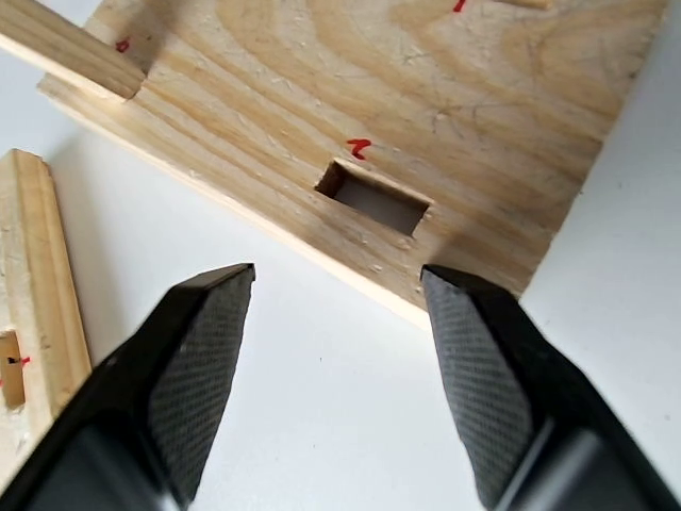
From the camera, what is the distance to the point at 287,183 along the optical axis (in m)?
0.12

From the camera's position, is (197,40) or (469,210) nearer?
(469,210)

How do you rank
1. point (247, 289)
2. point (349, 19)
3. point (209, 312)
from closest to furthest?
point (209, 312) < point (247, 289) < point (349, 19)

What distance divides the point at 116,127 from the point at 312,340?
4.89 inches

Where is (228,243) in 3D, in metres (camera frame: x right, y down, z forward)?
(-0.049, -0.009, 0.144)

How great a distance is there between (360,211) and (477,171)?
0.04m

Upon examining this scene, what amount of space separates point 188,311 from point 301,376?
6.6 cm

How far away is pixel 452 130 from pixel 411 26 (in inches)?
1.79

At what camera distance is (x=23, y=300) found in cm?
14.4

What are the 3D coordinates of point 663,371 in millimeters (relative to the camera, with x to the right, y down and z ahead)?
(97, 32, 95)

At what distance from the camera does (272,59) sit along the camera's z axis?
0.421 ft

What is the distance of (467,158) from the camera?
0.10m

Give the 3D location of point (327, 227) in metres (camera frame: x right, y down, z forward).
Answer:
(-0.004, -0.013, 0.109)

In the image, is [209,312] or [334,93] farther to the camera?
[334,93]

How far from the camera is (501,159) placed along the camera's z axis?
0.323 feet

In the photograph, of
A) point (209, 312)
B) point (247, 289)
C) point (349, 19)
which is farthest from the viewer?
point (349, 19)

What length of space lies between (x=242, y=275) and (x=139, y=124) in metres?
0.10

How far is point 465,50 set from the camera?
10.9cm

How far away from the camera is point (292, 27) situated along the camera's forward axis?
0.424ft

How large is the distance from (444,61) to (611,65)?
49 millimetres

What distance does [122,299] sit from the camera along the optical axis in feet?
0.50

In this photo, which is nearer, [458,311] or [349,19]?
[458,311]

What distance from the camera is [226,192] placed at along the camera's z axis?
0.395ft
